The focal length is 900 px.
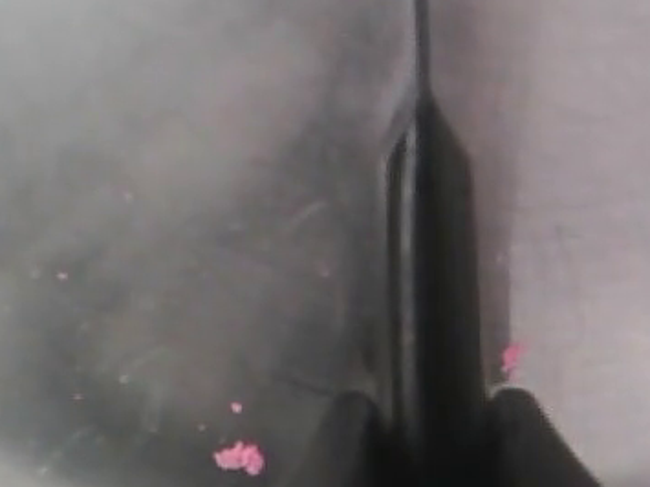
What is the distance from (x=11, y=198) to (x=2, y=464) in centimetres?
3.9

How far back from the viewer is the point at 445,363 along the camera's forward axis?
11.3cm

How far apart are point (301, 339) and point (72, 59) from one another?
46mm

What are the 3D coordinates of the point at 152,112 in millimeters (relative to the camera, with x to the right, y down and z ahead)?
(-22, -17, 119)

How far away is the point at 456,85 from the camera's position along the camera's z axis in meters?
0.117

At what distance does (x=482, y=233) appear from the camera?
0.122 meters

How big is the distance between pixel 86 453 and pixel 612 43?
92 mm

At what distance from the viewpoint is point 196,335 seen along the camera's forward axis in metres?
0.127

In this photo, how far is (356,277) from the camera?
0.123 metres

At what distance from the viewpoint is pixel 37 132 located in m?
0.121

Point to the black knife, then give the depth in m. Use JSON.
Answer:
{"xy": [433, 246], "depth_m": 0.115}

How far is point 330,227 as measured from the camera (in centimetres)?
12.2

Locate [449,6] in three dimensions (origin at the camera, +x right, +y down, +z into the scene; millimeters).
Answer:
(16, -30, 115)

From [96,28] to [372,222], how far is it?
4.2cm

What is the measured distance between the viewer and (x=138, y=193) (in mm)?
121
